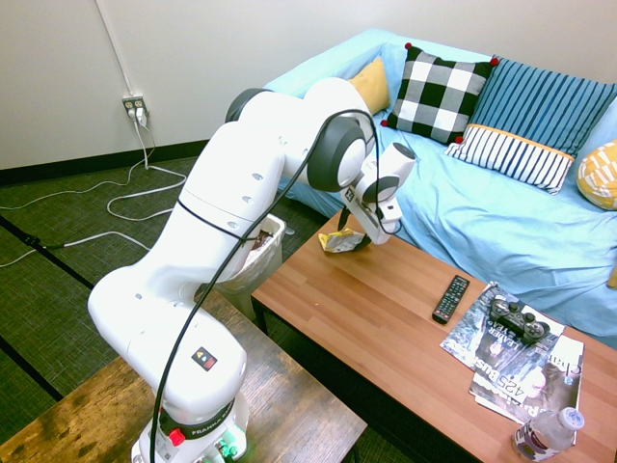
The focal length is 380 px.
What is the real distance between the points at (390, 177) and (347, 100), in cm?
34.5
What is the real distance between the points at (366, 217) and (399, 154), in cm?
21.5
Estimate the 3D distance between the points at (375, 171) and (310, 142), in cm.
40.7
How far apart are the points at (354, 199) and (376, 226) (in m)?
0.107
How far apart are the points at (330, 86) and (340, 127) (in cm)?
12.1
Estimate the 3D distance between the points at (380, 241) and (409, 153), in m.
0.245
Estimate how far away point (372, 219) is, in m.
1.019
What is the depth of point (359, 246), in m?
1.092
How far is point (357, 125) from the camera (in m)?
0.504
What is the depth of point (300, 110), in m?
0.498
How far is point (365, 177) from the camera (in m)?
0.857
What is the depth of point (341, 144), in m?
0.470
